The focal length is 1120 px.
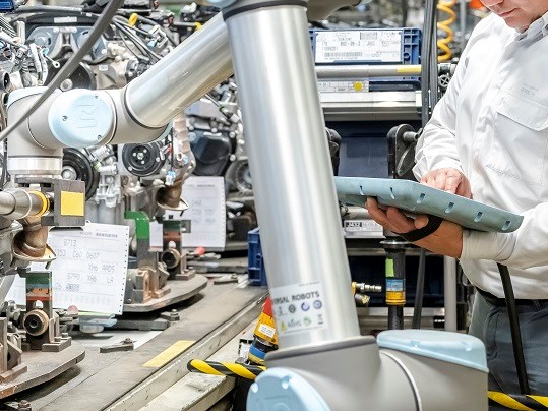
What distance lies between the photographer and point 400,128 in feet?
9.69

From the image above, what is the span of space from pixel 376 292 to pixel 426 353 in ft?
9.26

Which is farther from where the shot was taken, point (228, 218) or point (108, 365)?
point (228, 218)

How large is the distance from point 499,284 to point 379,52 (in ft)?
6.92

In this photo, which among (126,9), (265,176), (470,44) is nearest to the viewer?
(265,176)

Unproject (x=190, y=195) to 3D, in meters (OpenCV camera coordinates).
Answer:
(-0.39, -0.05, 5.33)

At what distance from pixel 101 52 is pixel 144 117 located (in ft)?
8.80

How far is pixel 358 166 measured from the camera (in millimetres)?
4271

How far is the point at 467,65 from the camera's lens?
2473mm

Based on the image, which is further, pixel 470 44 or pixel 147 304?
pixel 147 304

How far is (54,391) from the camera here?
3.09m

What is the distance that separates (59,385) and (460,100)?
1436 mm

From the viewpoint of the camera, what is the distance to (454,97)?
2.49 meters

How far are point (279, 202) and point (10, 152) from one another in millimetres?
866

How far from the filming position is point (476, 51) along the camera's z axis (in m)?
2.46

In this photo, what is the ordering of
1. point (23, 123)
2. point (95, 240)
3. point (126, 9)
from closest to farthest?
point (23, 123) < point (95, 240) < point (126, 9)

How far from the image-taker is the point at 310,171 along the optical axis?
49.6 inches

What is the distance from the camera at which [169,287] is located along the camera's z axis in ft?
14.6

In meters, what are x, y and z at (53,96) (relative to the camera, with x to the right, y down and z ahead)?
(-0.35, -0.17, 1.77)

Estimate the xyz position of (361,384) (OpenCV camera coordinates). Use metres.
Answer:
(0.10, 0.20, 1.26)

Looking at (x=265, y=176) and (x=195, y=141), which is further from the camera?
(x=195, y=141)

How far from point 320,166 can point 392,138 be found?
5.65 feet

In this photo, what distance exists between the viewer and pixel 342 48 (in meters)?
4.28
